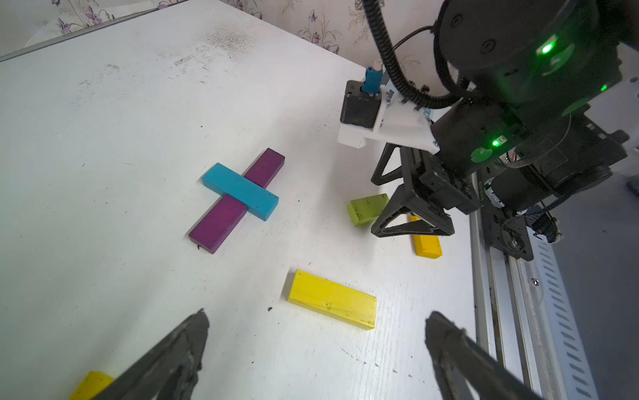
<question>How far in front of the tool tip does the long yellow block seen at (327, 297) sit along the approach axis, ignoring sideways offset?</question>
<answer>Roughly 9.8 centimeters ahead of the tips.</answer>
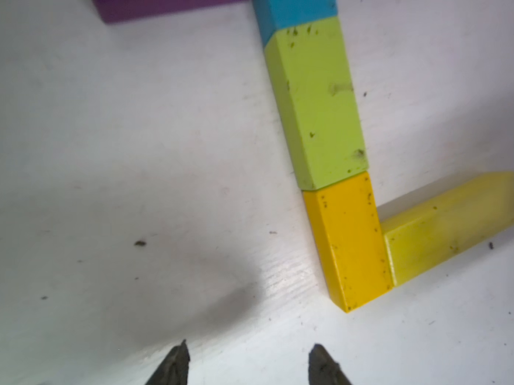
<question>How far in front of the tool tip does the yellow block seen at (456, 219) sit along the approach axis, ignoring sideways offset?</question>
<answer>Roughly 5.1 centimeters ahead of the tips.</answer>
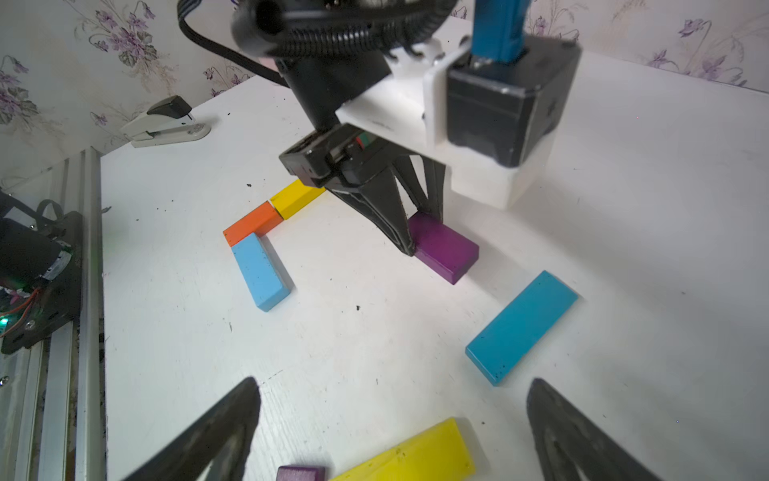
<question>How far in front of the tool tip does the small purple block seen at (447, 251) sit along the approach axis, ignoring sideways offset?</question>
<answer>Roughly 11.4 centimeters ahead of the tips.</answer>
